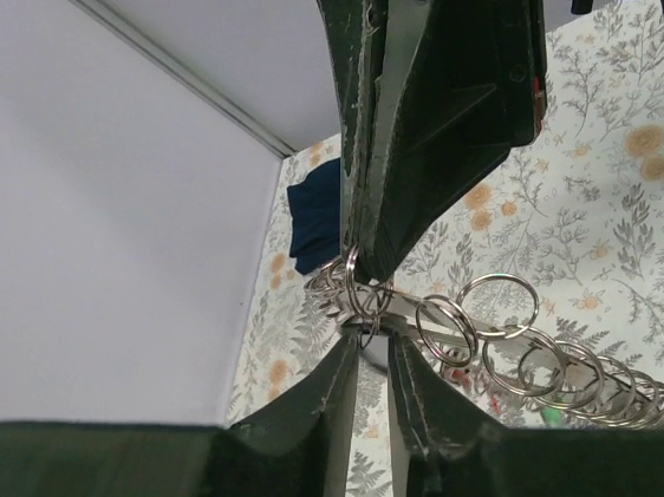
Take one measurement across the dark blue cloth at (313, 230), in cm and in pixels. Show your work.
Real size: about 17.5 cm
Endpoints: (313, 170), (313, 269)
Size in the image = 269 - 170 = 99 px
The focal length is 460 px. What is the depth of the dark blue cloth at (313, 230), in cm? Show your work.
Depth = focal length * real size / size in the image = 460 * 17.5 / 99 = 81.3 cm
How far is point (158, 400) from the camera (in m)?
0.719
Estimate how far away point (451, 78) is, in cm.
15.3
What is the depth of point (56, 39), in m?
0.682
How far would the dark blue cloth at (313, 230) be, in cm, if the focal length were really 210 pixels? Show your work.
Depth = focal length * real size / size in the image = 210 * 17.5 / 99 = 37.1 cm
